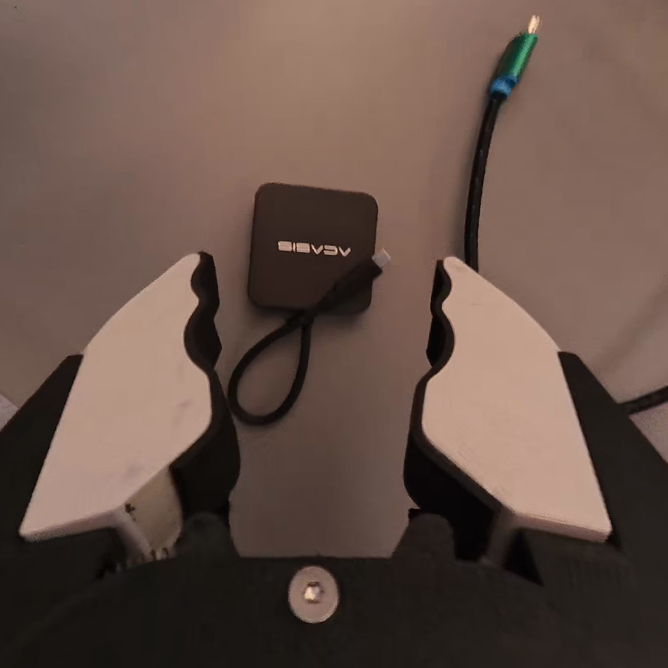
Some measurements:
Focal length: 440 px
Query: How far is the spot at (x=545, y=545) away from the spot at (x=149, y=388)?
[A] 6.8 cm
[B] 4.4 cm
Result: A
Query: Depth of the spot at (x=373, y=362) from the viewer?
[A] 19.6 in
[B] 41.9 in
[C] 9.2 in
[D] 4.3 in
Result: C
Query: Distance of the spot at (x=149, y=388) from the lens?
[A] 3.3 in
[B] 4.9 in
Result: A
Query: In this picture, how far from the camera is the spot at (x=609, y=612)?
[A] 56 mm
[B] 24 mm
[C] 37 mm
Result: A
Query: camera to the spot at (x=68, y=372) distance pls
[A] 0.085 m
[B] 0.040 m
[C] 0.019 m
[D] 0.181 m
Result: A
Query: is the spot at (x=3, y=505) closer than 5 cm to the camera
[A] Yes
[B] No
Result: B
